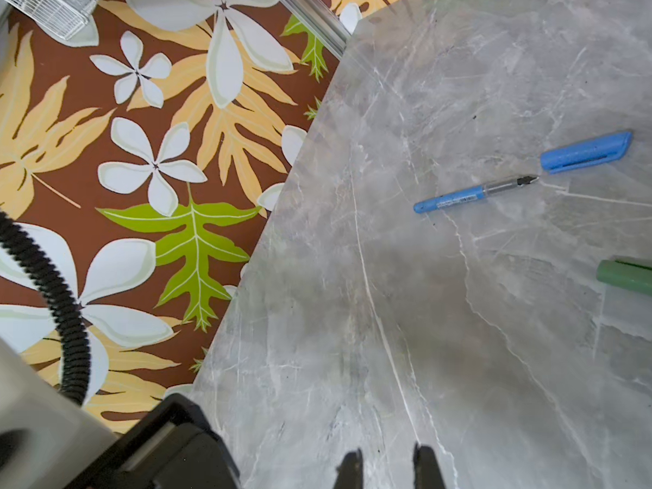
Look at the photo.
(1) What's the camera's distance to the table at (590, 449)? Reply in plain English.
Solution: Somewhere near 182 millimetres.
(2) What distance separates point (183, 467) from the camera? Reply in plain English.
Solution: Close to 130 millimetres.
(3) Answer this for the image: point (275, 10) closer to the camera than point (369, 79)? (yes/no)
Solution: No
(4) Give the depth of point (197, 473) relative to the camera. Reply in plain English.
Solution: Looks like 130 millimetres.
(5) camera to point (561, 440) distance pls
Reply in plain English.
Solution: About 195 millimetres.
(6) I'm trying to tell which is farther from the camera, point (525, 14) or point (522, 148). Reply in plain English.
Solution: point (525, 14)
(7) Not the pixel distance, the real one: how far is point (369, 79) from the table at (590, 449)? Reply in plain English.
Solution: It comes to 526 millimetres.
